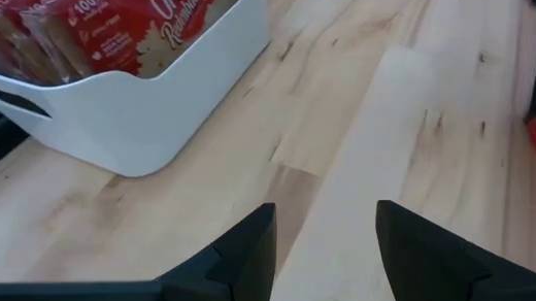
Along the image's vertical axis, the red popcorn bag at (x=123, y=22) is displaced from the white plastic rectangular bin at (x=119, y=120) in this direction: up.
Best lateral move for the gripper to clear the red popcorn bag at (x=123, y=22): right.
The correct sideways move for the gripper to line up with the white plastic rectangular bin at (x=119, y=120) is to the left.
